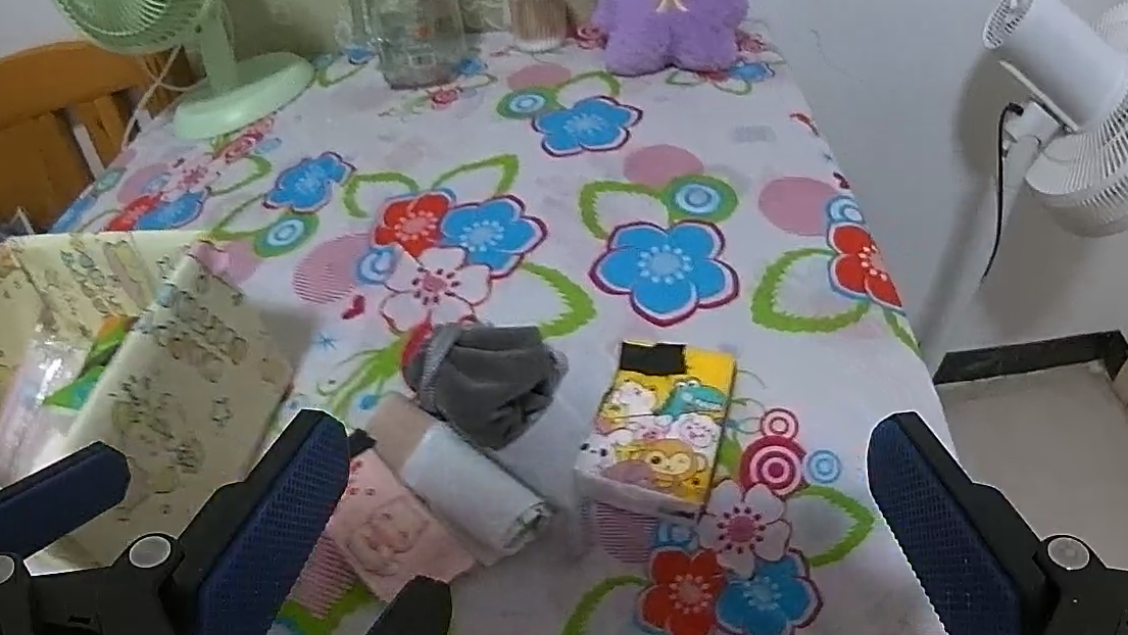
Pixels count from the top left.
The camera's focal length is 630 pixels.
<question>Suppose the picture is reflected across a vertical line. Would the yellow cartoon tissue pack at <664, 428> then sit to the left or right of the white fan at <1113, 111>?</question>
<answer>right</answer>
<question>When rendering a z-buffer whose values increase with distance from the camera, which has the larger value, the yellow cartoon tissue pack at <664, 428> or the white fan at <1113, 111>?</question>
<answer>the white fan</answer>
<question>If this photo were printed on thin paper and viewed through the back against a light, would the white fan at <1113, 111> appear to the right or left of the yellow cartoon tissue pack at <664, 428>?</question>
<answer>left</answer>
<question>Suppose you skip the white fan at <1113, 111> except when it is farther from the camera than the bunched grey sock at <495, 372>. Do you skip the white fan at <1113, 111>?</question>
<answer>no</answer>
